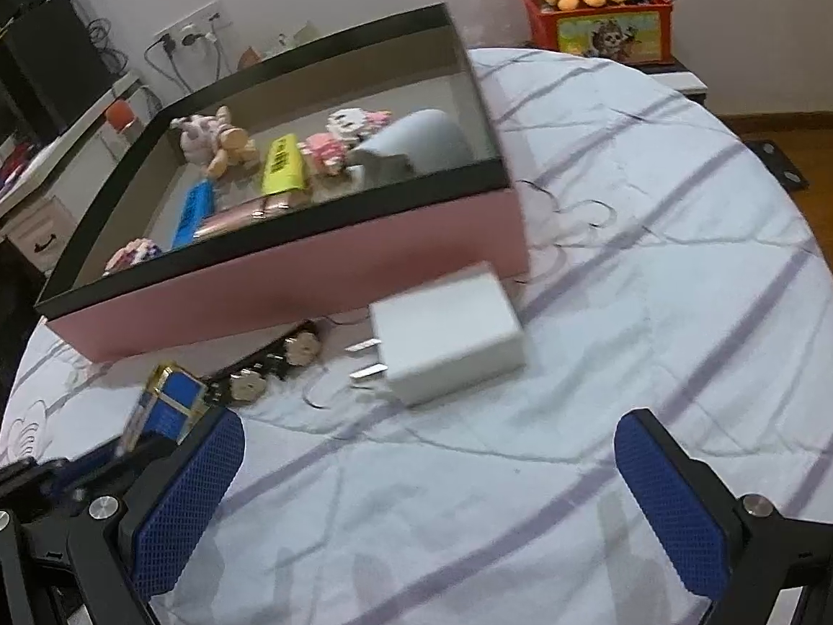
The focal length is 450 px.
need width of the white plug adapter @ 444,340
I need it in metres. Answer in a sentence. The span of the white plug adapter @ 444,340 from edge to edge is 0.051m.
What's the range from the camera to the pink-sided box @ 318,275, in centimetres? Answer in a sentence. Seen from the camera, the pink-sided box @ 318,275 lies at a depth of 18.0cm.
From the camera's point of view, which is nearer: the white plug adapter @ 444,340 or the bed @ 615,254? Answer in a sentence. Looking at the white plug adapter @ 444,340 and the bed @ 615,254, the camera sits closer to the white plug adapter.
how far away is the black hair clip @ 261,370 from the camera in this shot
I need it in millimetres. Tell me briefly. The black hair clip @ 261,370 is at a depth of 189mm.
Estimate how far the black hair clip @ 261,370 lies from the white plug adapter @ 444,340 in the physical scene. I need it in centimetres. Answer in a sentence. Going straight from the white plug adapter @ 444,340 to the black hair clip @ 261,370 covers 9.0cm.
